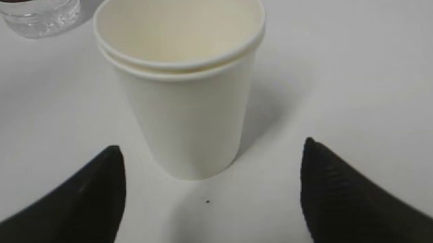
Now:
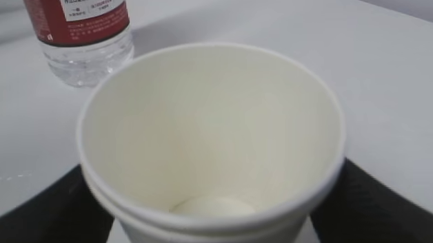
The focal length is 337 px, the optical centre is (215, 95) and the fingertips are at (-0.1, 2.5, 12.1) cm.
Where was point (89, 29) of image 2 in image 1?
out of view
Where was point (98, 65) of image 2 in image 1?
[51, 16]
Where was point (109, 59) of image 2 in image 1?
[60, 10]
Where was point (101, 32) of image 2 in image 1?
out of view
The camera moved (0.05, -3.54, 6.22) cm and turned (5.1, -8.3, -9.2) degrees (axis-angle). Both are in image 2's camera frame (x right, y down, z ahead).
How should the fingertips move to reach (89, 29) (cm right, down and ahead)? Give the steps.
Same point in image 1: out of view, so can't triangulate
Estimated depth ≈ 22.0 cm
Right of the camera = (x - centre x) * depth / focal length = (89 - 215) * 22.0 / 337 = -8.2 cm
Down from the camera = (y - centre y) * depth / focal length = (29 - 95) * 22.0 / 337 = -4.3 cm
From the fingertips = (right, down, depth) - fingertips = (-8.2, -4.3, 22.0) - (-0.1, 2.5, 12.1) = (-8.1, -6.8, 9.9) cm
Would closing now pinch that exact spot? no
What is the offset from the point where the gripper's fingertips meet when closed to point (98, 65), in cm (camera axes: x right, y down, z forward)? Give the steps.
Same point in image 1: (51, 16)
Lens distortion: small
With the camera's turn undone = (51, 16) rotated by (-5.1, 8.3, 9.2) degrees = (121, 31)
Disparity in y = 31 - 65 = -34 px
Pixels from centre = 31 - 95 = -64 px
Depth = (focal length * move down - pixels from centre * move ahead) / disparity = (337 * (-3.54) - (-64) * 6.22) / (-34) = (-1192.98 - (-398.08)) / (-34) = -794.9 / (-34) = 23.4 cm
Right of the camera = (x - centre x) * depth / focal length = (98 - 215) * 23.4 / 337 = -8.1 cm
Down from the camera = (y - centre y) * depth / focal length = (65 - 95) * 23.4 / 337 = -2.1 cm
From the fingertips = (right, down, depth) - fingertips = (-8.1, -2.1, 23.4) - (-0.1, 2.5, 12.1) = (-8.0, -4.6, 11.3) cm
Would closing now pinch that exact spot? no
